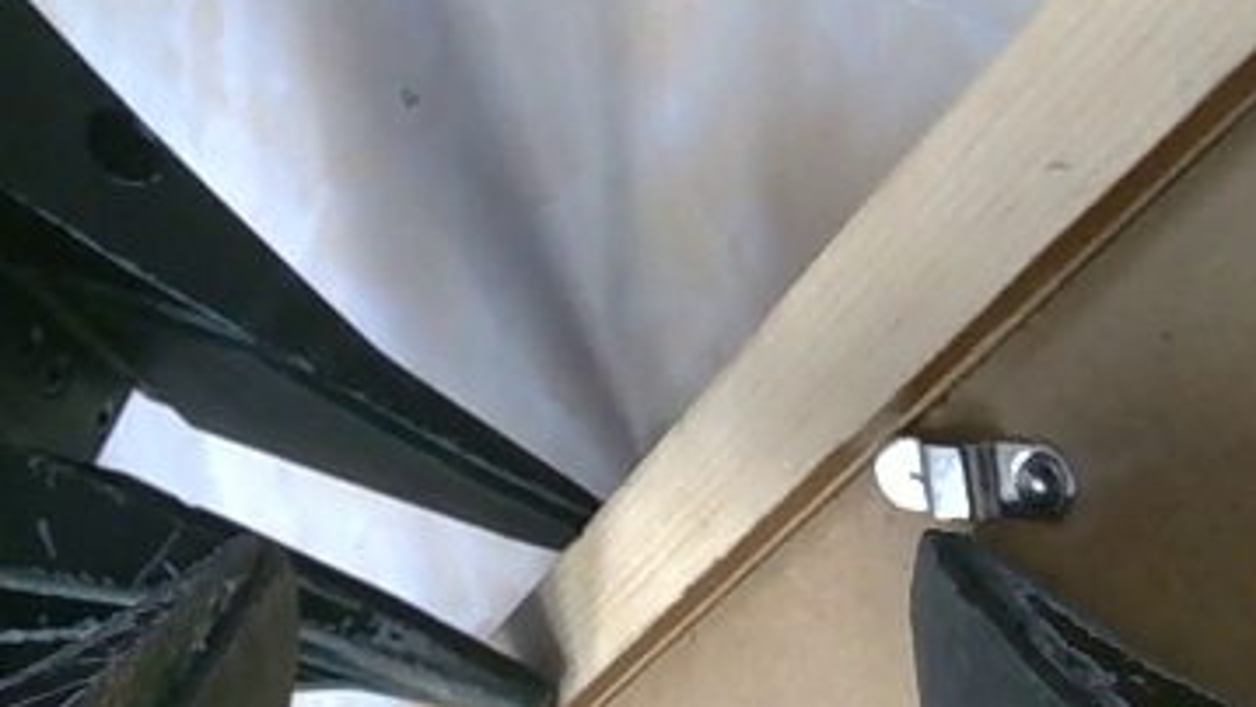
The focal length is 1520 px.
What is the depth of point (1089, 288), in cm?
13.2
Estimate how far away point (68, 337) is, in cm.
20.4
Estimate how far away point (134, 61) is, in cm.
30.9
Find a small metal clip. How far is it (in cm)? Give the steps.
Pixel: (967, 484)
Edges: (875, 476), (1074, 487)
Span in the image = sqrt((1074 - 875)**2 + (487 - 476)**2) = 199 px
Actual span ~ 2.0 cm
Distance = focal length * actual span / span in the image = 1520 * 2.0 / 199 = 15.3 cm
